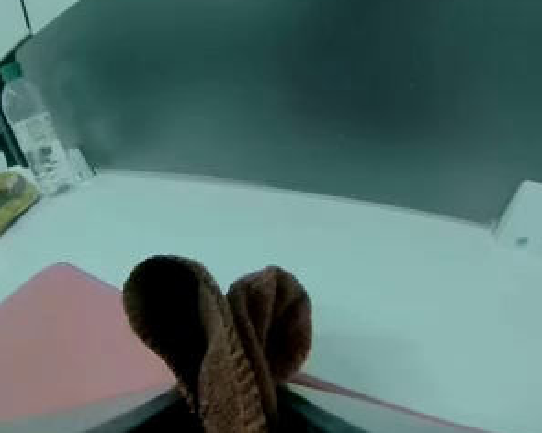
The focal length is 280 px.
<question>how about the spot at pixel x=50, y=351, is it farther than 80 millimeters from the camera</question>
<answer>yes</answer>
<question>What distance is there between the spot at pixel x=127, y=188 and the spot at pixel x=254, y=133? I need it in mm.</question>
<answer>about 211 millimeters</answer>
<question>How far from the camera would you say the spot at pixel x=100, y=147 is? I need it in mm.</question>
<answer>about 381 millimeters</answer>
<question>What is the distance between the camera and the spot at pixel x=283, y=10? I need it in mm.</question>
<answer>about 193 millimeters</answer>
